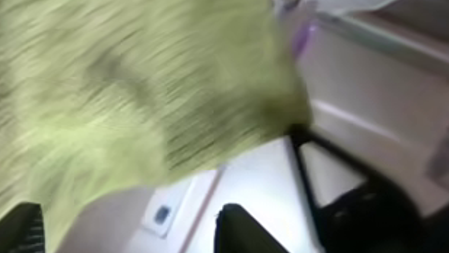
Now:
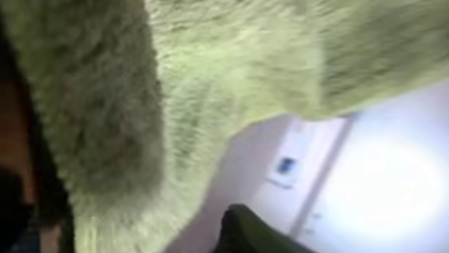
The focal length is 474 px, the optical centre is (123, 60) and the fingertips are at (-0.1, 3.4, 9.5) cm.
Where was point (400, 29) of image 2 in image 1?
[218, 113]
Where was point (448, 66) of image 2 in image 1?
[249, 139]
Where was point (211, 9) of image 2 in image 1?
[69, 104]
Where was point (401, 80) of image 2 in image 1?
[221, 151]
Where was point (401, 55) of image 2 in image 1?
[221, 132]
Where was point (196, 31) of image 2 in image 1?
[58, 118]
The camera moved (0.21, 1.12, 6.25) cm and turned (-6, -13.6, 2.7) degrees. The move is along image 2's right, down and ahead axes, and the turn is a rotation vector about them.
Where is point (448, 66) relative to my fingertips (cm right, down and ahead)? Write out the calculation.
Match in image 1: (249, 139)
Lens distortion: small
Without the rotation = (249, 139) rotated by (6, 13.6, -2.7) degrees = (381, 84)
Parallax in x = 381 - 448 = -67 px
Pixels from centre = 381 - 123 = 258 px
Depth = (focal length * move right - pixels from centre * move ahead) / parallax = (474 * 0.21 - 258 * 6.25) / (-67) = (99.54 - 1612.5) / (-67) = -1512.96 / (-67) = 22.6 cm
Right of the camera ≈ 15.7 cm
Down from the camera ≈ 0.3 cm
From the fingertips = (right, down, depth) - fingertips = (15.7, 0.3, 22.6) - (-0.1, 3.4, 9.5) = (15.8, -3.1, 13.1) cm
Between the fingers? no
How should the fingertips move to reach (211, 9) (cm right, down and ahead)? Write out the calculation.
Match in image 1: (69, 104)
Lens distortion: small
Without the rotation = (69, 104) rotated by (6, 13.6, -2.7) degrees = (183, 54)
Parallax in y = 54 - 9 = 45 px
Pixels from centre = 54 - 60 = -6 px
Depth = (focal length * move down - pixels from centre * move ahead) / parallax = (474 * 1.12 - (-6) * 6.25) / 45 = (530.88 - (-37.5)) / 45 = 568.38 / 45 = 12.6 cm
Right of the camera = (x - centre x) * depth / focal length = (211 - 123) * 12.6 / 474 = 2.3 cm
Down from the camera = (y - centre y) * depth / focal length = (9 - 60) * 12.6 / 474 = -1.4 cm
From the fingertips = (right, down, depth) - fingertips = (2.3, -1.4, 12.6) - (-0.1, 3.4, 9.5) = (2.4, -4.8, 3.1) cm
Between the fingers? no
